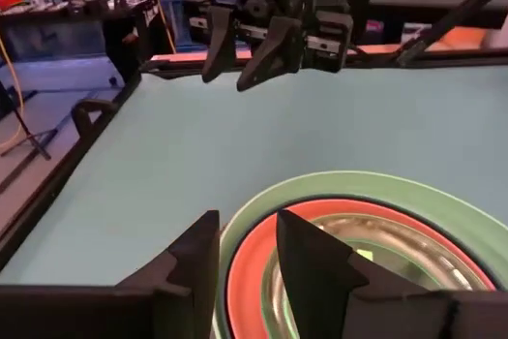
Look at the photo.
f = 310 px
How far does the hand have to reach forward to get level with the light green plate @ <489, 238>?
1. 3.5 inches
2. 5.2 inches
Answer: 2
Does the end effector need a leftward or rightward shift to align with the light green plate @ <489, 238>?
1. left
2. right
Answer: 2
